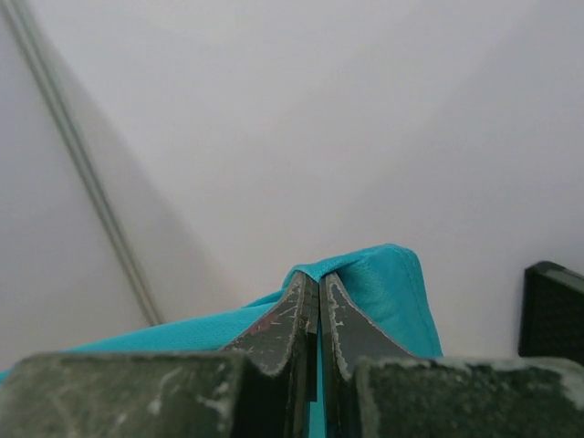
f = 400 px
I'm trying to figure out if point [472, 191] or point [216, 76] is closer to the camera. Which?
That's point [472, 191].
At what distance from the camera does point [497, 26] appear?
It's about 52.6 cm away.
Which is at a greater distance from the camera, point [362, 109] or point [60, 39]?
The more distant is point [60, 39].
